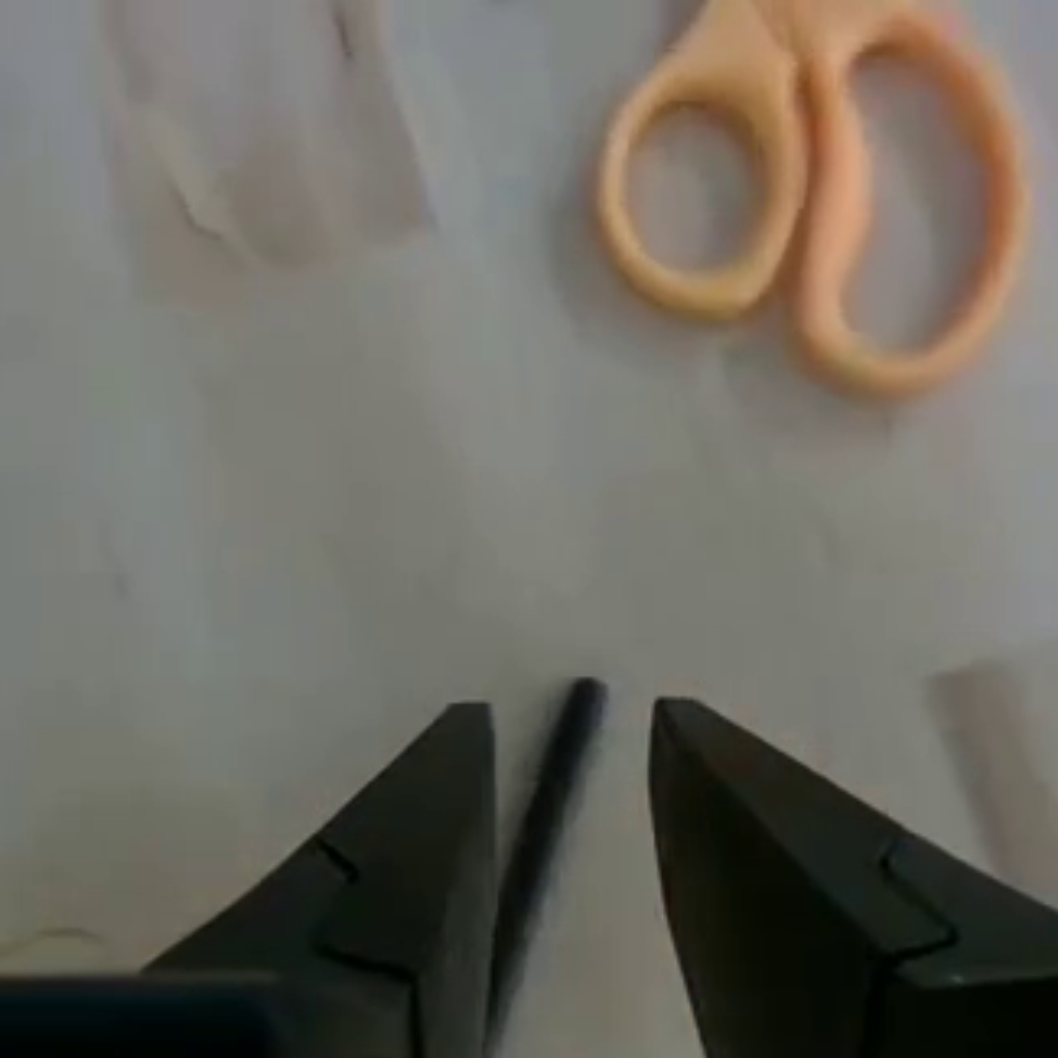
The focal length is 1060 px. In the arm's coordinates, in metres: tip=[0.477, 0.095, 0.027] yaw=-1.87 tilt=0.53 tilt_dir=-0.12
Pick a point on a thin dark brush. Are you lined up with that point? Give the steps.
Thin dark brush: at (551, 802)
Going straight down, the gripper lands at: (600, 766)
Gap right in the picture ≈ -0.006 m
Gap up in the picture ≈ -0.005 m
Picture right, in the arm's axes = (cos(yaw), sin(yaw)) = (cos(-1.87), sin(-1.87)) = (-0.295, -0.956)
Picture up, in the arm's axes = (-sin(yaw), cos(yaw)) = (0.956, -0.295)
Move = gap right * picture right + gap up * picture up = -0.006 * (-0.295, -0.956) + (-0.005) * (0.956, -0.295) = (-0.003, 0.007) m
Goal = tip + move = (0.477, 0.095) + (-0.003, 0.007) = (0.474, 0.102) m
Distance to move = sqrt((-0.003)^2 + 0.007^2) = 0.008 m
Lined up (within 0.02 m)? 0.008 < 0.02, so yes
